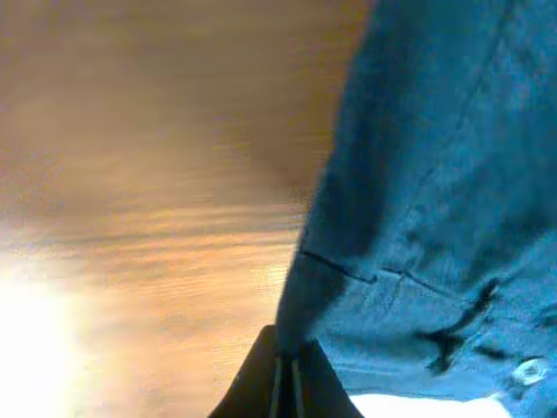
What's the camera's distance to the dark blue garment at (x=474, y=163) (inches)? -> That's 9.2 in.
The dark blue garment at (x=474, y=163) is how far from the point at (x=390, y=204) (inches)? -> Approximately 2.3 in.
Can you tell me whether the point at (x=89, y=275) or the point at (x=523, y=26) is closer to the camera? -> The point at (x=523, y=26), by the look of it.
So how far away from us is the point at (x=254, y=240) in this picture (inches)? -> About 10.0 in.
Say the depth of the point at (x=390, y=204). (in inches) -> Depth: 9.2 in.
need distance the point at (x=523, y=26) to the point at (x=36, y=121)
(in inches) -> Estimated: 11.7 in.
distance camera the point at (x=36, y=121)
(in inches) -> The depth is 9.2 in.
